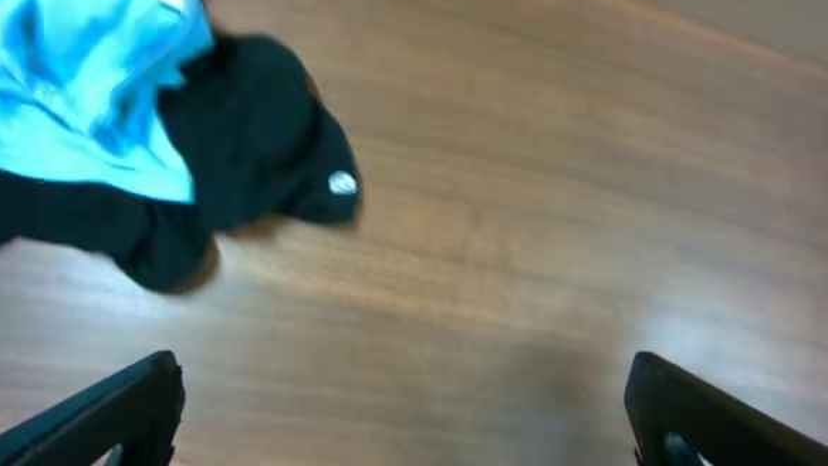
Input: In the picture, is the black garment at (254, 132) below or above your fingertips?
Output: Above.
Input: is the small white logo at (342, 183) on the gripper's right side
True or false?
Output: False.
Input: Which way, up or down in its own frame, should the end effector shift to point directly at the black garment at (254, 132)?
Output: Down.
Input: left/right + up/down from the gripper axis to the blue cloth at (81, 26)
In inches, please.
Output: Left by 8.0 inches, up by 2.0 inches.
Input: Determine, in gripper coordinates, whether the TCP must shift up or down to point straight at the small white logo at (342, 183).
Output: Down.
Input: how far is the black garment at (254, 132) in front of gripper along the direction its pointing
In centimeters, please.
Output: 26.1 centimeters.
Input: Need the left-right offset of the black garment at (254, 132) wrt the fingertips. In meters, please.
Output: Left by 0.114 meters.
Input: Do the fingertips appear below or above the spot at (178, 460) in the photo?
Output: Above.
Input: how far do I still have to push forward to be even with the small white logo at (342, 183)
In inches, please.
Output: 10.5 inches.
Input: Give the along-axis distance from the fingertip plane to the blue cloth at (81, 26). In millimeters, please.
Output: 232 millimeters.
